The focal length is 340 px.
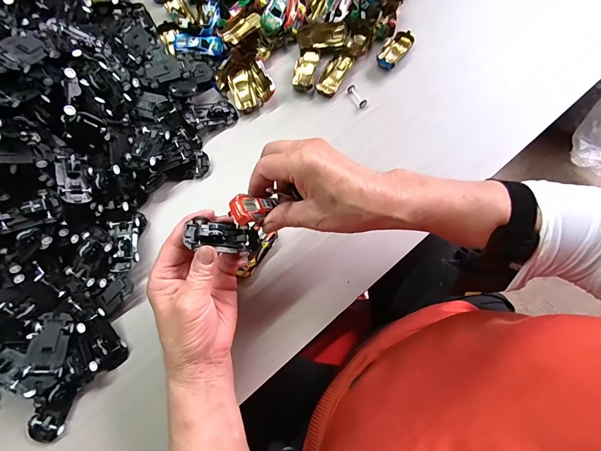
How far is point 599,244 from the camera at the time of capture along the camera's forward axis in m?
0.264

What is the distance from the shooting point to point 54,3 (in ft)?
1.477

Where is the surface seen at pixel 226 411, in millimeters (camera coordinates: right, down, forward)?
(-63, 160, 291)

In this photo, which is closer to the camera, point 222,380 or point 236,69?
point 222,380

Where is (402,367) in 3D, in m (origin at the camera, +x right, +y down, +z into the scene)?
(0.094, 0.131, 0.313)

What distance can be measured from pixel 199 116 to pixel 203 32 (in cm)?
11.8

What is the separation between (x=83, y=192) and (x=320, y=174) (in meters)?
0.252

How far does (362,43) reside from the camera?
463 millimetres

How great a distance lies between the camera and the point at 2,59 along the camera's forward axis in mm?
309

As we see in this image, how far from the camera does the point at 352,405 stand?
0.316 metres

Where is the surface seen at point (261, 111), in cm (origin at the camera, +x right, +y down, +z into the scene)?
(-5.0, -14.6, 43.4)

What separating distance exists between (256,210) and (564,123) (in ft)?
4.239

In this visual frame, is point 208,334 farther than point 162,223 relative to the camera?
No

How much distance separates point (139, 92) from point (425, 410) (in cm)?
42.4

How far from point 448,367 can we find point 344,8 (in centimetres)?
43.4

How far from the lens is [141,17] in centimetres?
45.1

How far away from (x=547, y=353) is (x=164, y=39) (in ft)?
1.684

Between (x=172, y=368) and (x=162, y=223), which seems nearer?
(x=172, y=368)

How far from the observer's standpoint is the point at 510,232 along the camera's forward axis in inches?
10.65

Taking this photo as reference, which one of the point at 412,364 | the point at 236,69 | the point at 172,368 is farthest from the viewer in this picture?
the point at 236,69

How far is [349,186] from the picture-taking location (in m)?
0.253

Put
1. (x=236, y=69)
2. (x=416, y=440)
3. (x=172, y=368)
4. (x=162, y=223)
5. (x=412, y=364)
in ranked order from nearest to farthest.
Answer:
(x=416, y=440) < (x=172, y=368) < (x=412, y=364) < (x=162, y=223) < (x=236, y=69)

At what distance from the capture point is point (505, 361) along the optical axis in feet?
0.687
